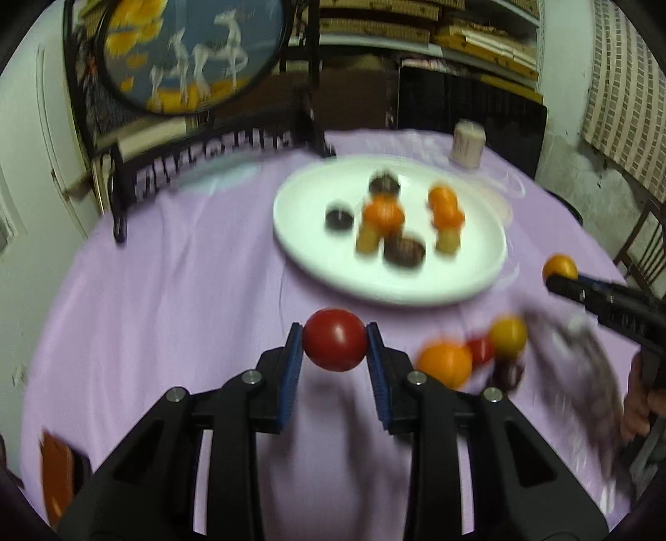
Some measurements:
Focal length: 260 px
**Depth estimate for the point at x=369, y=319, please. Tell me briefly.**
About 20.1 cm from the camera.

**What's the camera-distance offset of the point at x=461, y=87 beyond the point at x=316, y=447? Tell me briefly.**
It's 71.3 cm deeper.

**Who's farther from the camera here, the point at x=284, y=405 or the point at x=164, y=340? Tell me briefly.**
The point at x=164, y=340 is deeper.

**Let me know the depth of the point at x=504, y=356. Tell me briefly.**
It's about 15.3 cm away.

